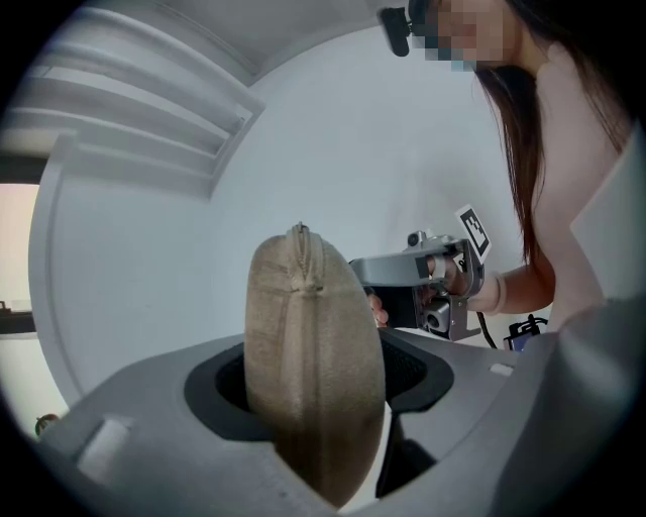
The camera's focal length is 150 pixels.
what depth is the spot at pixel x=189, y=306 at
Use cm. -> Approximately 70.2 centimeters.
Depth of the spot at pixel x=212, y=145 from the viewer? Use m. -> The spot at pixel x=212, y=145 sits about 0.817 meters away.
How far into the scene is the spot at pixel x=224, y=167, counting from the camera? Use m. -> Around 0.802 meters.
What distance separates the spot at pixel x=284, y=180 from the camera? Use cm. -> 57.1 centimeters.
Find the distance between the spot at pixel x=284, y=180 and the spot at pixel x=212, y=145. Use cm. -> Close to 84.4 centimeters.
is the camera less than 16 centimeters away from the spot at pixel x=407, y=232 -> no
